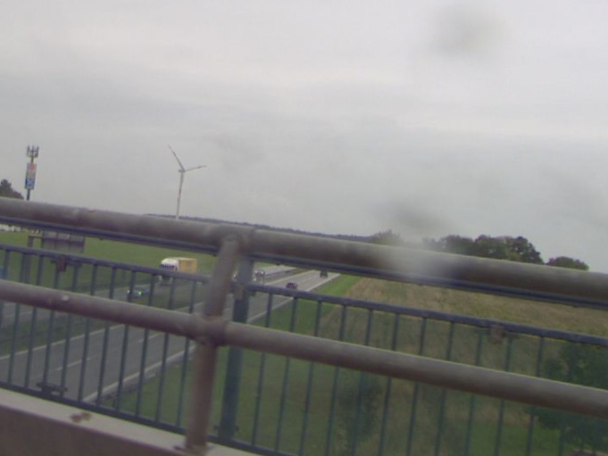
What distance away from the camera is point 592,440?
178 inches

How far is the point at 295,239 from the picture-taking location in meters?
2.43

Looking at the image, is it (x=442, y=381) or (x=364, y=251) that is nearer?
(x=364, y=251)

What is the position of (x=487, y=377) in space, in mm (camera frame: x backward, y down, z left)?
(-4666, 702, -860)

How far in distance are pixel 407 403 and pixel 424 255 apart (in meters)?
2.54

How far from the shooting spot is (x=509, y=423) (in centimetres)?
460

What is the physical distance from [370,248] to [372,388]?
2620 millimetres

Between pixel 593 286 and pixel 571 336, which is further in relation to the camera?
pixel 571 336

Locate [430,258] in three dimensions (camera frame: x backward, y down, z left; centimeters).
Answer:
(-229, 7, -29)

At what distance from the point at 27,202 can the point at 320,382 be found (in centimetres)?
256

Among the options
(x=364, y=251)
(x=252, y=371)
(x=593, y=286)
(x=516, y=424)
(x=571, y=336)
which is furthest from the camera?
(x=571, y=336)

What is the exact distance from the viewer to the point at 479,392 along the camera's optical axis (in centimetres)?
465

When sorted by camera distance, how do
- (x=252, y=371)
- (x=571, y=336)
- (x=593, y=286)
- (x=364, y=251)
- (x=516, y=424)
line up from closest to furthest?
(x=593, y=286) < (x=364, y=251) < (x=516, y=424) < (x=252, y=371) < (x=571, y=336)

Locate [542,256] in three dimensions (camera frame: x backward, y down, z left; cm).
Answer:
(-217, 6, -51)

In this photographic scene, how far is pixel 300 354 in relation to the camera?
4.87 meters

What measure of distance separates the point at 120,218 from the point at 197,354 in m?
2.39

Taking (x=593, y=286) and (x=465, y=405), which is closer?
(x=593, y=286)

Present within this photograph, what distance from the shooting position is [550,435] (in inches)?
178

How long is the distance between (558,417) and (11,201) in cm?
293

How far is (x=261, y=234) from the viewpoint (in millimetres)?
2429

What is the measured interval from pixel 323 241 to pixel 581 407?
2539 millimetres

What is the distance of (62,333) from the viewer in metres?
5.32

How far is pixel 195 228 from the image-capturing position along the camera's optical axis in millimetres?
2496
